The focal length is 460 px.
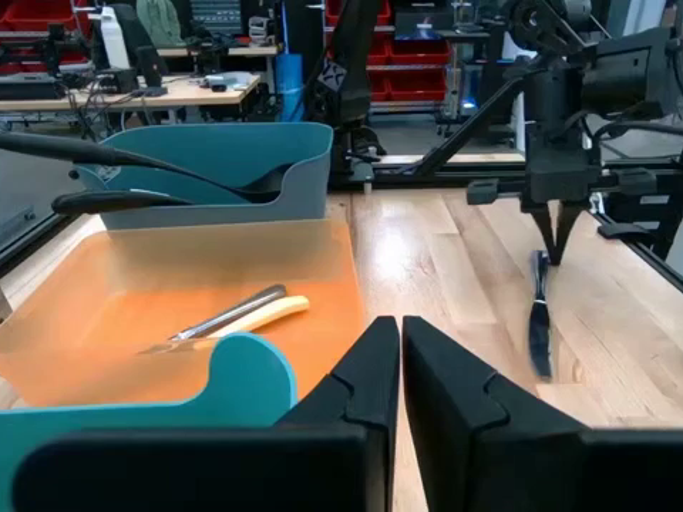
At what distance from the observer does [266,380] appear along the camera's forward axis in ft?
0.708

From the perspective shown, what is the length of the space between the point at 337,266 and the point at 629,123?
11.76 inches

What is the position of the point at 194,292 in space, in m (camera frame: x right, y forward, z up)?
(-0.151, 0.479, -0.038)

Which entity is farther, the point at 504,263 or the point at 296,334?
the point at 504,263

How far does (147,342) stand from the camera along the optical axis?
0.409m

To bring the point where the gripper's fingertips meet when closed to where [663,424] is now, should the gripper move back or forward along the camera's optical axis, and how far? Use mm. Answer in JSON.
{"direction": "forward", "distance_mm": 201}

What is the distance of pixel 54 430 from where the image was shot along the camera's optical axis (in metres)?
0.243

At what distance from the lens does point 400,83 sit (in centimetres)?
434.0

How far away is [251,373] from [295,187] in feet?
0.952

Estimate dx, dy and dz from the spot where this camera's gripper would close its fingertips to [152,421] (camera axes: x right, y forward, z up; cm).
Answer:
(-11.3, 13.4, -6.7)

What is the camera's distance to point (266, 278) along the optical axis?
49.0 centimetres

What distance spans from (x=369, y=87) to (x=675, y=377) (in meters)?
0.510

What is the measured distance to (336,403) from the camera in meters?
0.065

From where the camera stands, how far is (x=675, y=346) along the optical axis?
0.382m

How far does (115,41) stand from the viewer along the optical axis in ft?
8.223

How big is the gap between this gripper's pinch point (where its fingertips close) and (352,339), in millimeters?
299

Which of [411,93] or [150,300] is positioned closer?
[150,300]

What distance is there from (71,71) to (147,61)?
47.1 cm

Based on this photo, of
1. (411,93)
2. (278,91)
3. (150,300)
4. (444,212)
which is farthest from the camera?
(411,93)

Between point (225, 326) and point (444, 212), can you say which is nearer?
point (225, 326)

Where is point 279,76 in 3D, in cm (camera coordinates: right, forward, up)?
(-47.2, 356.4, 138.3)

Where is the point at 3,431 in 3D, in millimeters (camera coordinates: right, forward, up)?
(-176, 244, -92)

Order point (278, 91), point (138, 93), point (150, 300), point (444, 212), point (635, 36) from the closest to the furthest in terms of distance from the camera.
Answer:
point (635, 36) < point (150, 300) < point (444, 212) < point (138, 93) < point (278, 91)

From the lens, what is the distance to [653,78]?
0.363m

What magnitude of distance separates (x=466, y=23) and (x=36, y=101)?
3.140 meters

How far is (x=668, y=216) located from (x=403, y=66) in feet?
12.574

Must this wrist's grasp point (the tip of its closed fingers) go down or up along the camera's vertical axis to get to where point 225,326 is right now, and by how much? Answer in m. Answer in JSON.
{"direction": "down", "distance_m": 0.042}
